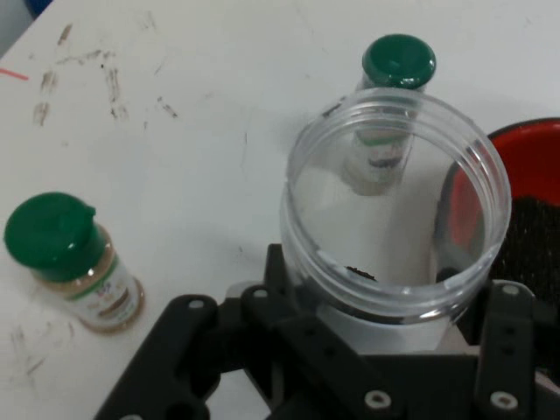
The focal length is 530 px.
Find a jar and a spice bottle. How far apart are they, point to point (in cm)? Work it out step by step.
Jar: at (337, 229), depth ≈ 33.8 cm
Spice bottle: at (53, 236), depth ≈ 22.3 cm
Offset in the image plane ≈ 13.1 cm
Depth offset = 33.8 − 22.3 = 11.5 cm
Straight-line distance = √(offset in the image plane² + depth offset²) = √(13.1² + 11.5²) = 17.4 cm
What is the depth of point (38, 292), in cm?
31.9
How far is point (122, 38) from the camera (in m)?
0.423
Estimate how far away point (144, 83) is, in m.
0.400
